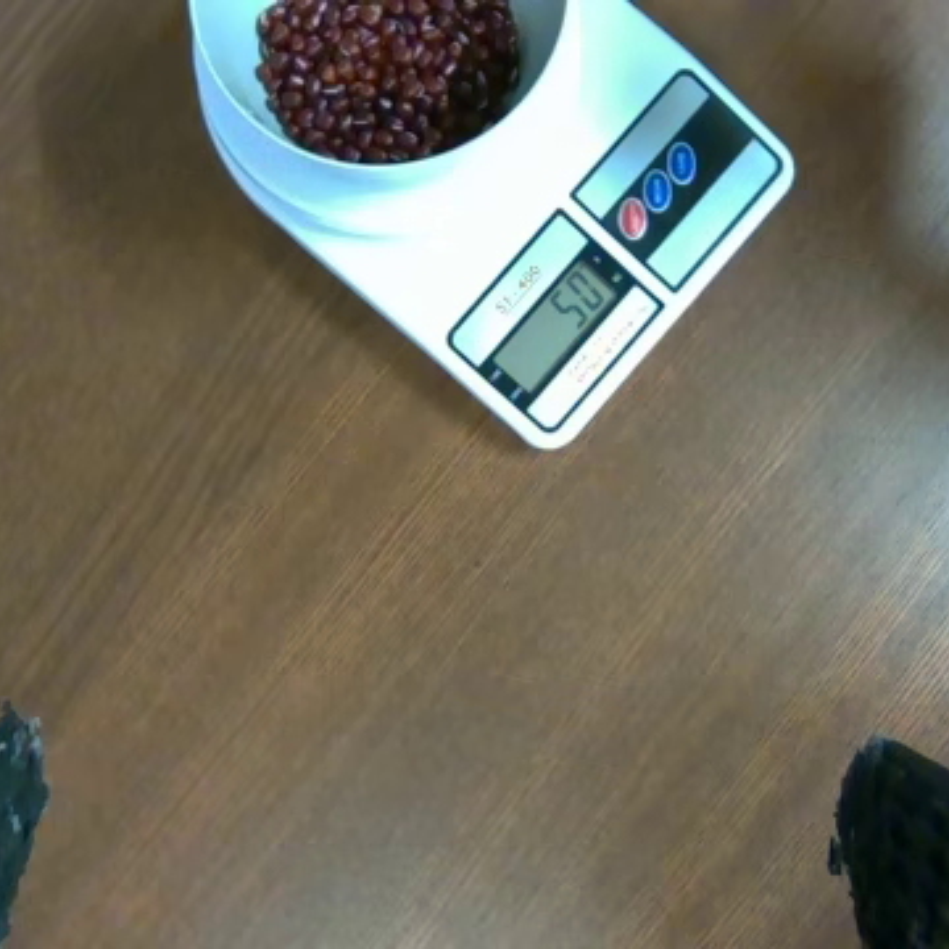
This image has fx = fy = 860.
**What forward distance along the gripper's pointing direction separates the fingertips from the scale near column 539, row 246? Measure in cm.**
26.1 cm

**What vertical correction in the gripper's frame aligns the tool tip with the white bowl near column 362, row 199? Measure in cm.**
up: 2.6 cm

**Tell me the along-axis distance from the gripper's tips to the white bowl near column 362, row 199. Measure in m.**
0.252 m

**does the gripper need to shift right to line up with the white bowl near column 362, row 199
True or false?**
false

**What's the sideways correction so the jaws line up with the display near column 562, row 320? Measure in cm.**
right: 4.1 cm

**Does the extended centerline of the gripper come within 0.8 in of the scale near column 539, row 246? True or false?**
false

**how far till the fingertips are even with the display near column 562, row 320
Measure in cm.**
25.1 cm

